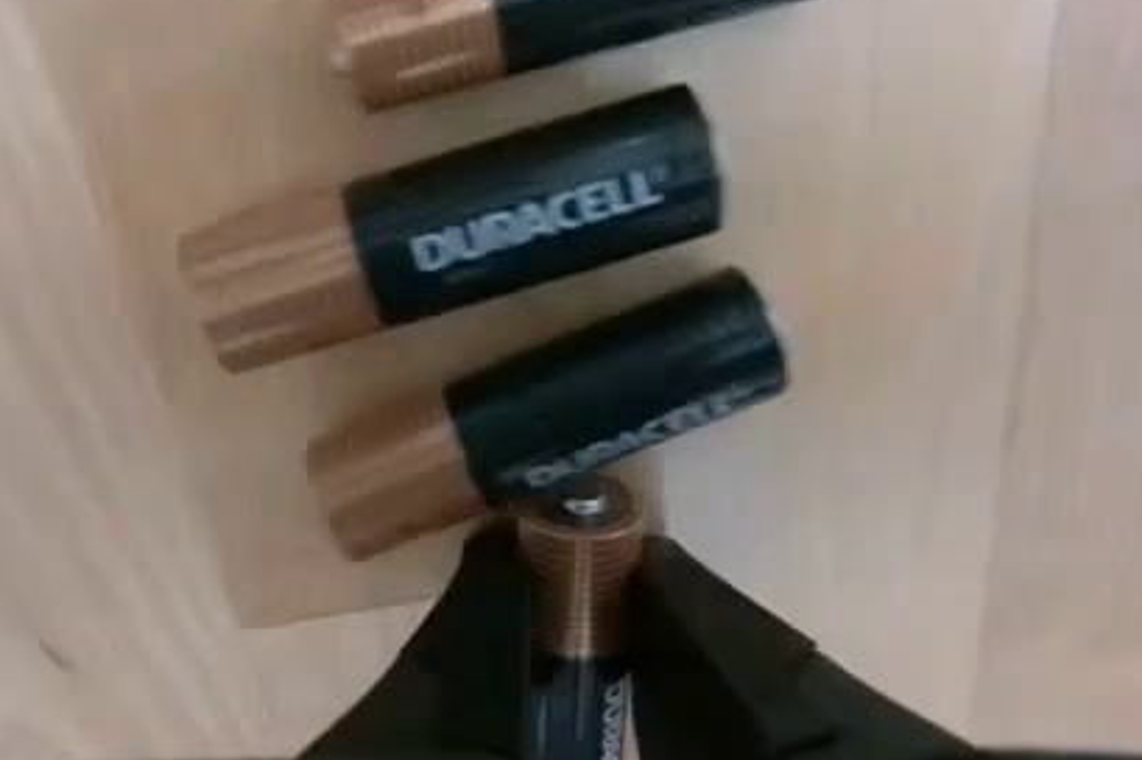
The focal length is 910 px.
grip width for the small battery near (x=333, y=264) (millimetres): 11
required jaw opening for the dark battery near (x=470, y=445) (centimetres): 1.1
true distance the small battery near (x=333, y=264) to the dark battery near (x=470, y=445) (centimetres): 1.9
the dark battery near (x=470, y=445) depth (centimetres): 7.8
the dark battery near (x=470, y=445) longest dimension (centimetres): 4.1
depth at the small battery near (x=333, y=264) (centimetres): 7.0
